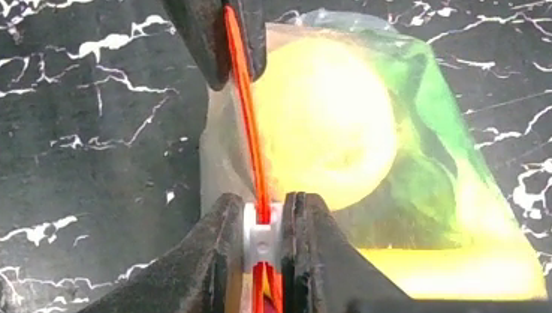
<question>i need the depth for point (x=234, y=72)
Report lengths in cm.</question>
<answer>14.9 cm</answer>
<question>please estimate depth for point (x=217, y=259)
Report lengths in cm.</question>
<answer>10.6 cm</answer>
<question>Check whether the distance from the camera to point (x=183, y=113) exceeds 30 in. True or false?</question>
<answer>false</answer>
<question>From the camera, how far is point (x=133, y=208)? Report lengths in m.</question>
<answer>0.370 m</answer>
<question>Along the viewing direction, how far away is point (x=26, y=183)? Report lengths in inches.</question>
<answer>14.2 in</answer>
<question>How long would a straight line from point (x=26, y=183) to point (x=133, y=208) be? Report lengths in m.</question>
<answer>0.060 m</answer>
